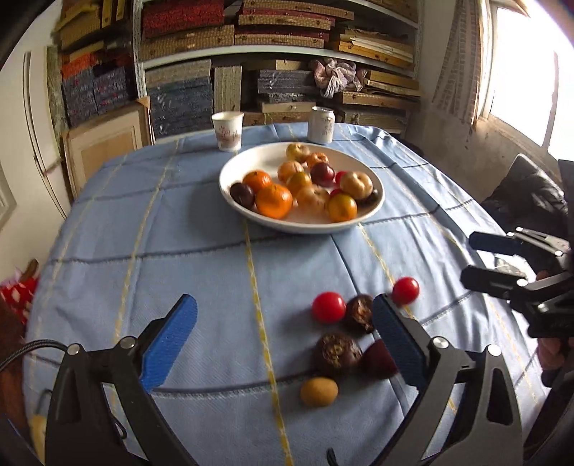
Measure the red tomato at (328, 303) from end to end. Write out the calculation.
True size: about 2.9 cm
Endpoints: (328, 291), (328, 323)
Size in pixels = 323 - 291 = 32 px
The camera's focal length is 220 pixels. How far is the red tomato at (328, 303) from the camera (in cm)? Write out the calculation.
Depth = focal length * true size / size in pixels = 220 * 2.9 / 32 = 19.9 cm
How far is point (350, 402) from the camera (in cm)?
14.1
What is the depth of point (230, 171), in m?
0.338
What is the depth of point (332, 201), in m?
0.272
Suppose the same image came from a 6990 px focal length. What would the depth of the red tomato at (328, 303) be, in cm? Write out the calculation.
Depth = focal length * true size / size in pixels = 6990 * 2.9 / 32 = 633.5 cm
